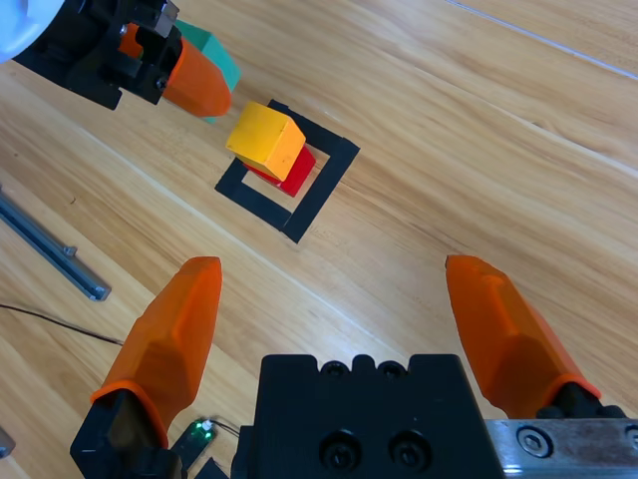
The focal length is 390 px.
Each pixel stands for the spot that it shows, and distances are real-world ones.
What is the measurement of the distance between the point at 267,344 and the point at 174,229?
14.6 cm

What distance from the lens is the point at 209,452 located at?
1.130ft

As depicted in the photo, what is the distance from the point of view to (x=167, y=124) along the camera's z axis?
400 millimetres

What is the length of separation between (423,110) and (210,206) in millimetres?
214

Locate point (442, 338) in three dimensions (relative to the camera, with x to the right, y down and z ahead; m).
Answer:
(0.099, 0.073, 0.313)

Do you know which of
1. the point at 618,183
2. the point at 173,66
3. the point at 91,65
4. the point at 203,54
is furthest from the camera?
the point at 618,183

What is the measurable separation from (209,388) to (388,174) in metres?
0.25

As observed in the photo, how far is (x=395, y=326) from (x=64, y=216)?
0.36 metres

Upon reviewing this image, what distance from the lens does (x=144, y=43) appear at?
18.1cm

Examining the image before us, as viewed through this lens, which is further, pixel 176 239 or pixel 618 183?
pixel 176 239

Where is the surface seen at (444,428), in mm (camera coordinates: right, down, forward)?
(22, 32, 69)

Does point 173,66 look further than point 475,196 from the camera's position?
No

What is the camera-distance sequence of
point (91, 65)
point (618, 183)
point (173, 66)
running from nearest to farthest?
point (91, 65) → point (173, 66) → point (618, 183)

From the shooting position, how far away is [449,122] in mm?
333

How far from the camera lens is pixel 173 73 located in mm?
186

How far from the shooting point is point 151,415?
90mm

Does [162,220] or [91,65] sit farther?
[162,220]

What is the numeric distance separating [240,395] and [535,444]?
31.0 centimetres

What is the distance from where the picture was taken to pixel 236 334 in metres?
0.35

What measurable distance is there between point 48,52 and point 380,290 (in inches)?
10.35

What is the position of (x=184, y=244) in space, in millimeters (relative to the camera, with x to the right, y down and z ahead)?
(-130, -3, 378)

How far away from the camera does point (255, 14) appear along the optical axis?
39.3 centimetres

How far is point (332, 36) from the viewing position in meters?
0.37
